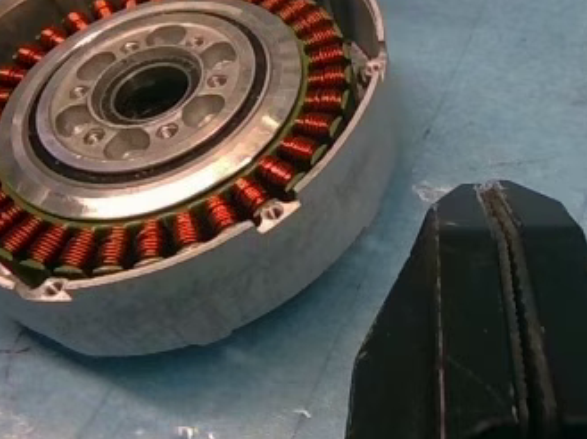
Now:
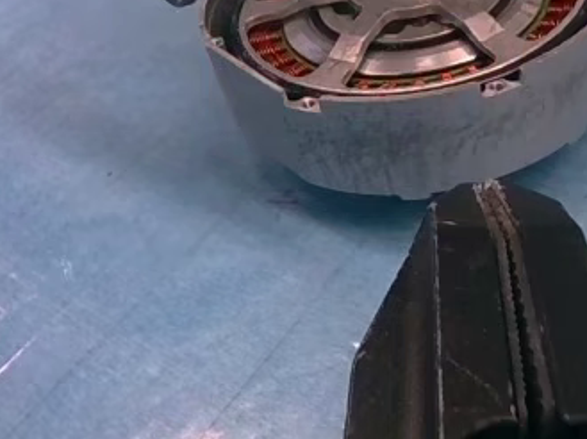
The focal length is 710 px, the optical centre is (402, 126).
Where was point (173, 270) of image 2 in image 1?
out of view
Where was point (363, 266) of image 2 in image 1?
[102, 434]
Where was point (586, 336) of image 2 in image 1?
on the gripper
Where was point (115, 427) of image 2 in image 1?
out of view
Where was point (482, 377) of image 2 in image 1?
on the gripper
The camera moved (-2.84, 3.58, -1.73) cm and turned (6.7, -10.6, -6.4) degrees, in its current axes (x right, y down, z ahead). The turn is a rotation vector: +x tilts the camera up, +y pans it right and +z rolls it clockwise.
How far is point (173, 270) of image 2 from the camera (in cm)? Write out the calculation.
In image 1: out of view, so can't triangulate
Depth by eye ≈ 14.8 cm
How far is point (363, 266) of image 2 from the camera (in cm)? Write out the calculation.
In image 1: (102, 434)
Lens distortion: small
Without the rotation = (102, 434) rotated by (-6.7, 10.6, 6.4) degrees = (199, 486)
Shift in y = 486 − 266 = 220 px
Pixels from centre = 486 − 126 = 360 px
Depth = (focal length × move down − pixels from centre × move ahead) ÷ shift = (710 × 3.58 − 360 × (-1.73)) ÷ 220 = (2541.8 − (-622.8)) ÷ 220 = 3164.6 ÷ 220 = 14.4 cm
